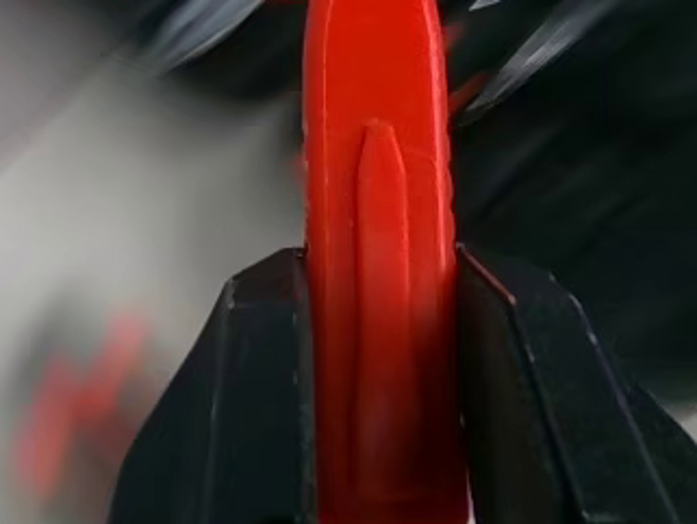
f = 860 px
Question: Can you measure the small orange screwdriver near x=378, y=253 to pixel x=27, y=166? I need it in millimeters. Use a full sentence.
Answer: The real-world distance between the small orange screwdriver near x=378, y=253 and pixel x=27, y=166 is approximately 187 millimeters.

Question: Can you measure pixel x=120, y=33 to pixel x=470, y=481? I need it in millimeters. Use a full sentence.
Answer: The real-world distance between pixel x=120, y=33 and pixel x=470, y=481 is approximately 198 millimeters.

Question: Can you measure pixel x=648, y=14 to pixel x=426, y=79? I need it in millimeters. Use a full sentence.
Answer: The real-world distance between pixel x=648, y=14 and pixel x=426, y=79 is approximately 184 millimeters.

Question: Can you measure pixel x=491, y=183 to pixel x=470, y=503? I need it in millimeters. Use a full sentence.
Answer: The real-world distance between pixel x=491, y=183 and pixel x=470, y=503 is approximately 147 millimeters.

